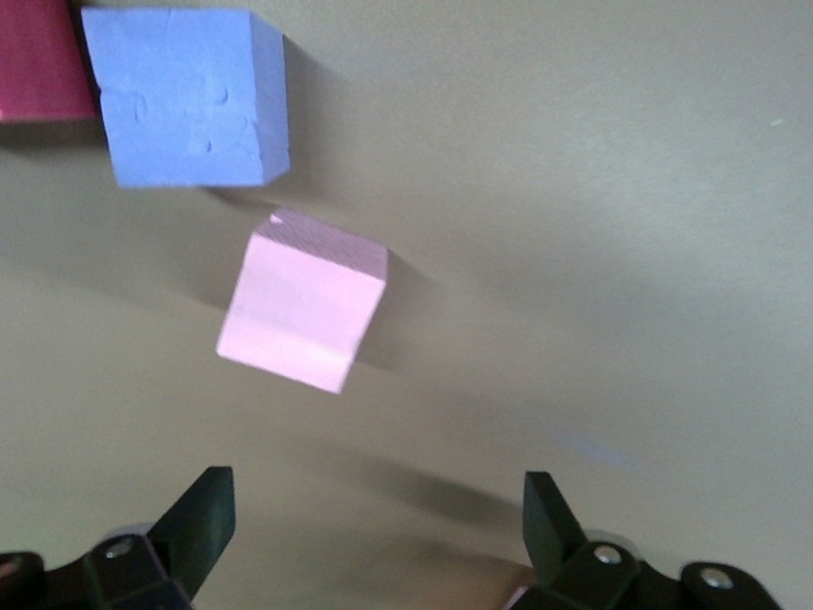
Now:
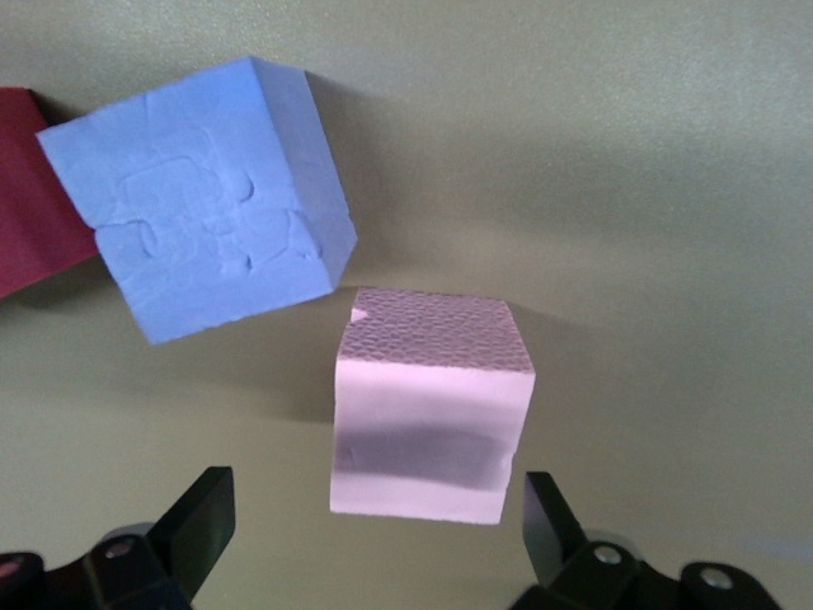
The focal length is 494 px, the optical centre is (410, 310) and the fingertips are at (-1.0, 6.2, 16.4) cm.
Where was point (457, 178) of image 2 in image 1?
[373, 146]
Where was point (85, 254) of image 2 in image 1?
[72, 114]
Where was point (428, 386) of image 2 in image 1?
[311, 271]
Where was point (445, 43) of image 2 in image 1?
[386, 49]
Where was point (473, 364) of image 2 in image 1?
[346, 265]
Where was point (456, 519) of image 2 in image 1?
[307, 381]
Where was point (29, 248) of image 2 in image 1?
[35, 91]
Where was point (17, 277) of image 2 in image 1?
[21, 109]
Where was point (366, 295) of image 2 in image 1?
[285, 212]
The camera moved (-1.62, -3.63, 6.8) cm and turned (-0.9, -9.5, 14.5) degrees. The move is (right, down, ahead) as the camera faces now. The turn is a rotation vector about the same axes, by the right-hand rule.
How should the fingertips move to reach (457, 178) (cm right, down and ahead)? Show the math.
Same point in image 1: (373, 146)
Lens distortion: small
With the camera's turn undone = (373, 146) rotated by (0.9, 9.5, -14.5) degrees = (413, 143)
Parallax in x = 413 − 457 = -44 px
Pixels from centre = 413 − 410 = 3 px
Depth = (focal length × move right − pixels from centre × move ahead) / parallax = (494 × (-1.62) − 3 × 6.8) / (-44) = (-800.28 − 20.4) / (-44) = -820.68 / (-44) = 18.7 cm
Right of the camera = (x − centre x) × depth / focal length = (457 − 410) × 18.7 / 494 = 1.8 cm
Down from the camera = (y − centre y) × depth / focal length = (178 − 310) × 18.7 / 494 = -5.0 cm
Offset = (right, down, depth) − fingertips = (1.8, -5.0, 18.7) − (-1.0, 6.2, 16.4) = (2.8, -11.2, 2.3) cm
Between the fingers? no
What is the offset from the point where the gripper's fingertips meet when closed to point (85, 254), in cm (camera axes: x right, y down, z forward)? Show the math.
Same point in image 1: (72, 114)
Lens distortion: small
With the camera's turn undone = (72, 114) rotated by (0.9, 9.5, -14.5) degrees = (145, 198)
Parallax in x = 145 − 85 = 60 px
Pixels from centre = 145 − 410 = -265 px
Depth = (focal length × move right − pixels from centre × move ahead) / parallax = (494 × (-1.62) − (-265) × 6.8) / 60 = (-800.28 − (-1802)) / 60 = 1001.72 / 60 = 16.7 cm
Right of the camera = (x − centre x) × depth / focal length = (85 − 410) × 16.7 / 494 = -11.0 cm
Down from the camera = (y − centre y) × depth / focal length = (254 − 310) × 16.7 / 494 = -1.9 cm
Offset = (right, down, depth) − fingertips = (-11.0, -1.9, 16.7) − (-1.0, 6.2, 16.4) = (-10.0, -8.1, 0.3) cm
Between the fingers? no
